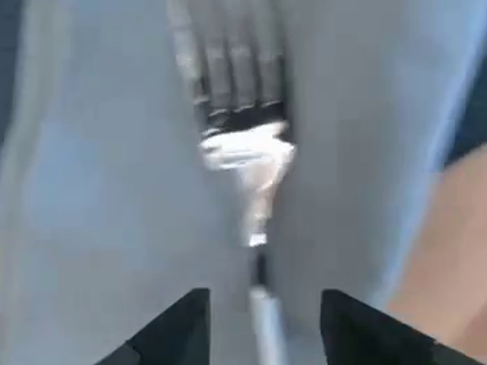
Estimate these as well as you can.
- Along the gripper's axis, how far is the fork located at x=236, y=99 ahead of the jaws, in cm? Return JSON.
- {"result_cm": 3.8}
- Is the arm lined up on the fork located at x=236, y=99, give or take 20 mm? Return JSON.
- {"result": false}
